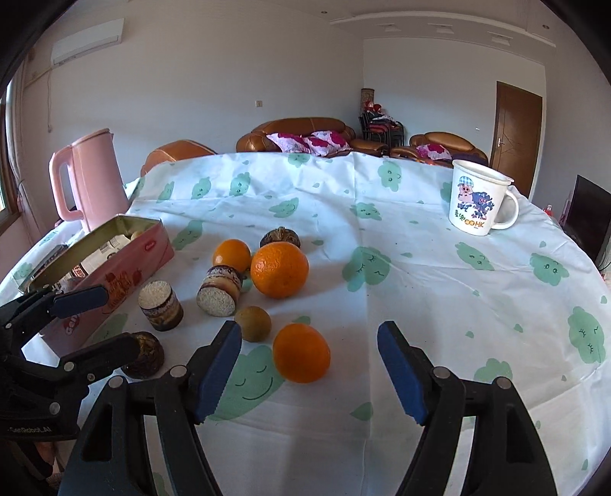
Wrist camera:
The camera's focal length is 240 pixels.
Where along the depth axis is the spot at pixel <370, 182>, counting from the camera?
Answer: 38.7 centimeters
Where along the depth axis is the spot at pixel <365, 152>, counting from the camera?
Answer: 291.4 centimeters
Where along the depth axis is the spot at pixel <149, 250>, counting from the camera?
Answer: 21.7 centimeters
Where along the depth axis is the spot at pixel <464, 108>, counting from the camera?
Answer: 261.9 centimeters
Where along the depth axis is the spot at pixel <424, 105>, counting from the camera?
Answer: 307.6 centimeters
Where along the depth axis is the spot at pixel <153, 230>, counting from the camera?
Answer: 21.9 centimeters
